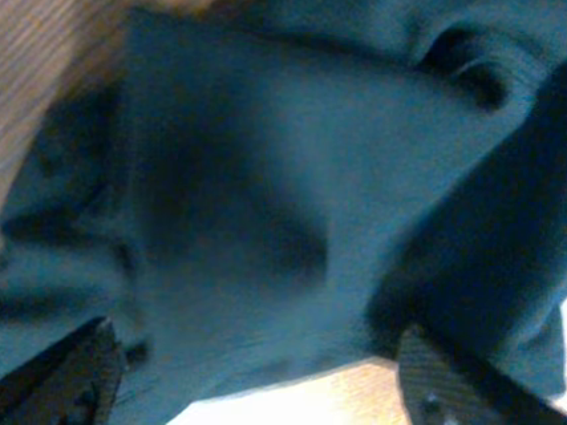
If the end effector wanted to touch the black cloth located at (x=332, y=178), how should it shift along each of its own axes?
Right 1.9 centimetres / up 2.7 centimetres / forward 2.9 centimetres

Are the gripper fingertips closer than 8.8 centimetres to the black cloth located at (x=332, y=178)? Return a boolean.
True

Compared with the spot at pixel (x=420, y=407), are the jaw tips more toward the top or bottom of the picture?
Top

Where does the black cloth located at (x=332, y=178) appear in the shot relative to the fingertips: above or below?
Above

